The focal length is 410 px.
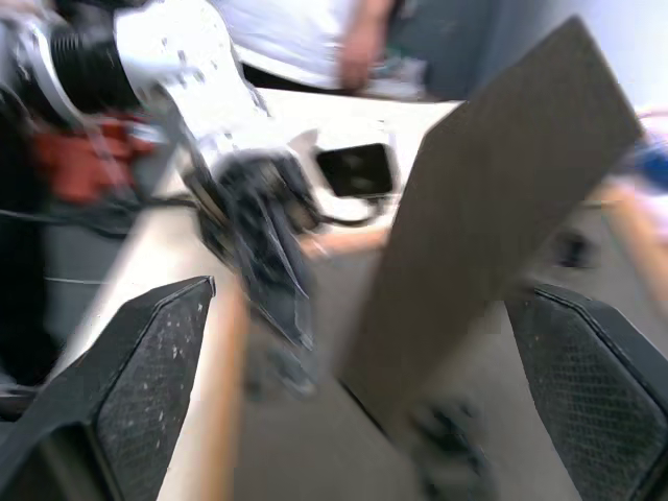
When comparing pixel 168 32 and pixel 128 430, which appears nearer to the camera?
pixel 128 430

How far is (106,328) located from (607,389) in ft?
0.28

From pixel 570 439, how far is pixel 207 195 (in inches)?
7.35

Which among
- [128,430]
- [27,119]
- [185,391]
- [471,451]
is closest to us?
[128,430]

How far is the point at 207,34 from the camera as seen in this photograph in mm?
249

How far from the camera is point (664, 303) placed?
0.33m

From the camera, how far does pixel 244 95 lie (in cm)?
24.6

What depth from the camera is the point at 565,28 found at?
0.288ft

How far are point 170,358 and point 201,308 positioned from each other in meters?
0.02

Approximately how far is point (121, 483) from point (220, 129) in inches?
7.74

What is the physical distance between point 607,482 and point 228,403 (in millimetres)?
192

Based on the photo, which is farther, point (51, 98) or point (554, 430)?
point (51, 98)

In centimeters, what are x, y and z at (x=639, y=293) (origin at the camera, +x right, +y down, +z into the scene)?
(25.4, 3.6, 33.3)

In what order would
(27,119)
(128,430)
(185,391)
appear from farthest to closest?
1. (27,119)
2. (185,391)
3. (128,430)

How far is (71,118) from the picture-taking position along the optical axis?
0.888 ft

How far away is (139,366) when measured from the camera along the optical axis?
0.07 metres

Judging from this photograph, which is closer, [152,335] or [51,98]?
[152,335]

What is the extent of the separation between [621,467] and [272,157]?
18.8cm

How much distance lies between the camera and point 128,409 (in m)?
0.06

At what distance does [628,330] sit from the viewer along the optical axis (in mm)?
70

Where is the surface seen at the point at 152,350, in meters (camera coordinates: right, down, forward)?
(-0.030, 0.017, 0.069)

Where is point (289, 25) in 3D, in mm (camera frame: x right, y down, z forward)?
(-78, -450, 819)

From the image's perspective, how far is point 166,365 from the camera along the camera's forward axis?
0.07 meters
